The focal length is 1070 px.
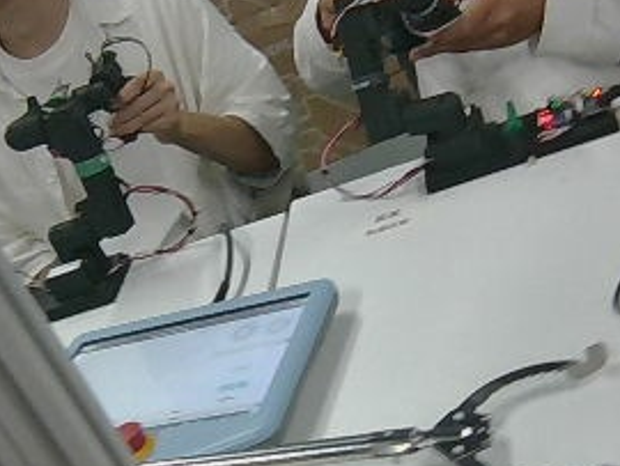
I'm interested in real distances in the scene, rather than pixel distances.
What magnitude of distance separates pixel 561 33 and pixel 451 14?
15.4 cm

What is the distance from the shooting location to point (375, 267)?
0.998 metres

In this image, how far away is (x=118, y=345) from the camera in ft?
3.304

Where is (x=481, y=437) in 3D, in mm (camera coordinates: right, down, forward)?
(116, 139, 718)

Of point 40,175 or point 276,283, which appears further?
point 40,175

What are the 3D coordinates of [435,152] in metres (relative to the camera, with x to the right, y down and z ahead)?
(0.125, -0.080, 1.077)

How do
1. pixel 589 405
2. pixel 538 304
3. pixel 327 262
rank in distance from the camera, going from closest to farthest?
pixel 589 405 → pixel 538 304 → pixel 327 262

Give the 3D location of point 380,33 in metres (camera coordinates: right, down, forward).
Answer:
(0.072, -0.204, 1.116)

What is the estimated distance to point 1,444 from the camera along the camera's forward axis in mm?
450

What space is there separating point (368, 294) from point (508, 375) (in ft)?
0.717

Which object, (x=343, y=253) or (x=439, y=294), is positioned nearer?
(x=439, y=294)

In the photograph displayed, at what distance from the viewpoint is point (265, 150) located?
1.480 meters

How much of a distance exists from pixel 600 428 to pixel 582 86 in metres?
0.646

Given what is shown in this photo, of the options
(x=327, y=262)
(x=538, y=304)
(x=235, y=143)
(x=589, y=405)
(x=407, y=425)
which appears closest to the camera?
(x=589, y=405)

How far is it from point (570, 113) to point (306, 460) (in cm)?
48.8

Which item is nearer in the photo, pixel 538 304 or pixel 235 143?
pixel 538 304

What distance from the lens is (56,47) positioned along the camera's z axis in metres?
1.505

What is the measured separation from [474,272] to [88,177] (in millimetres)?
437

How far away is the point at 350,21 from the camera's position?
3.656 ft

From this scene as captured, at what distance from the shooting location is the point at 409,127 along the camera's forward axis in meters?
1.074

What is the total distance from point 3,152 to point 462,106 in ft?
2.392

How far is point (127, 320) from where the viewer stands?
109.9 cm

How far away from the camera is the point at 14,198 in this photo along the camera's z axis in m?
1.523
